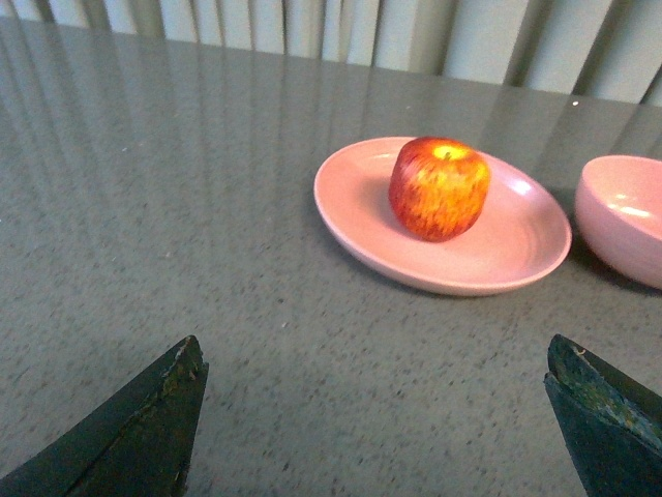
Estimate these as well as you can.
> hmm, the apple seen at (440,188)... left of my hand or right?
Right, judging by the image.
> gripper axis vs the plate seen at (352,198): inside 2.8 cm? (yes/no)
No
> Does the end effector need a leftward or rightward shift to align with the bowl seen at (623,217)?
From what I can see, right.
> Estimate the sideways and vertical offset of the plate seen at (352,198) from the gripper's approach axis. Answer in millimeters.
Move the gripper 9 mm right and 61 mm down.
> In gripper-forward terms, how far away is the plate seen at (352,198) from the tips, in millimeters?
Around 240 mm forward.
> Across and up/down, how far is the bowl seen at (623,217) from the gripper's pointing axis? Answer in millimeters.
To center the bowl seen at (623,217) on the tool axis, the gripper moves 181 mm right and 42 mm down.
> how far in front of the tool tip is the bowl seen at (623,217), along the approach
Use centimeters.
16.3 cm along the approach axis.
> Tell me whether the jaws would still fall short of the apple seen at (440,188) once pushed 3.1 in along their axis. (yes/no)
Yes
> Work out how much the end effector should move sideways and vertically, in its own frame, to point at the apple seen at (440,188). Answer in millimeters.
Move 63 mm right and 29 mm down.
